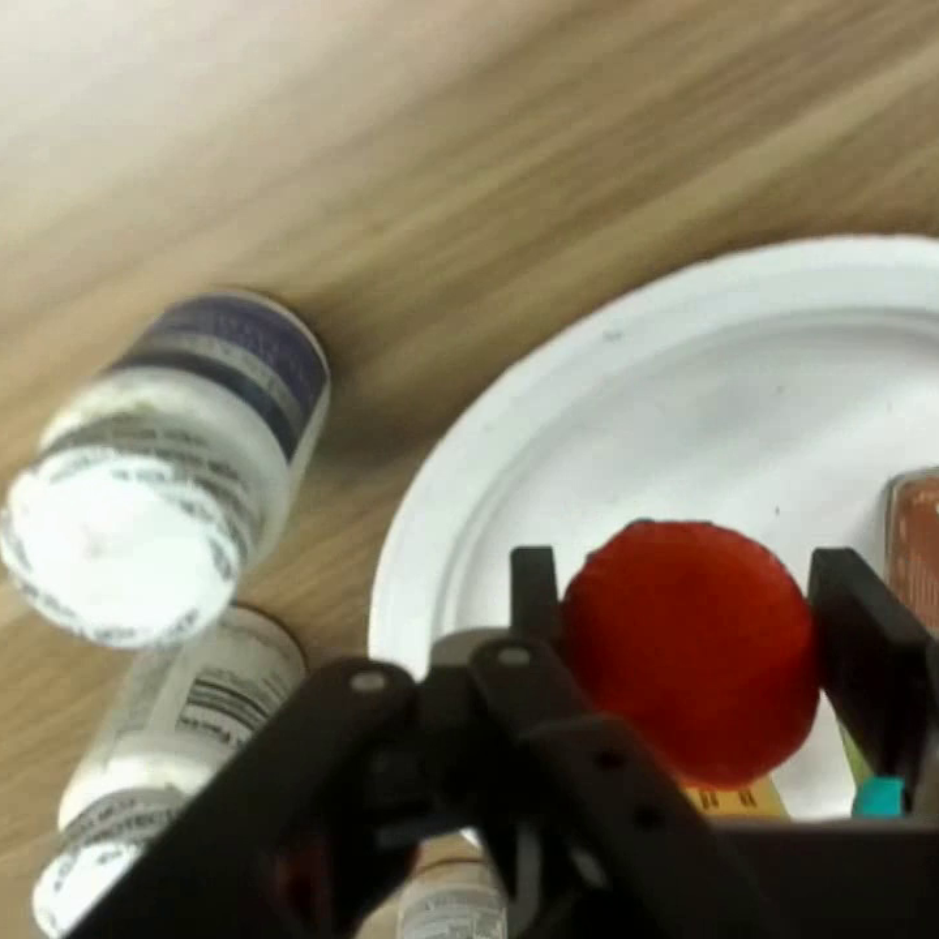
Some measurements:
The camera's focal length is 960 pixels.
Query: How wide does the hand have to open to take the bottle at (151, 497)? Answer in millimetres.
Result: Something like 44 mm.
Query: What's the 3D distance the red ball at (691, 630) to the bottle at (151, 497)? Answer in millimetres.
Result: I'd say 88 mm.
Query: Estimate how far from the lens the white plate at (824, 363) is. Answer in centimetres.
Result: It's about 23.1 cm away.
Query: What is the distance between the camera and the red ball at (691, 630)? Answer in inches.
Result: Maybe 5.7 in.
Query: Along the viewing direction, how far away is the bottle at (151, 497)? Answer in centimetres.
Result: The camera is 15.4 cm from the bottle at (151, 497).
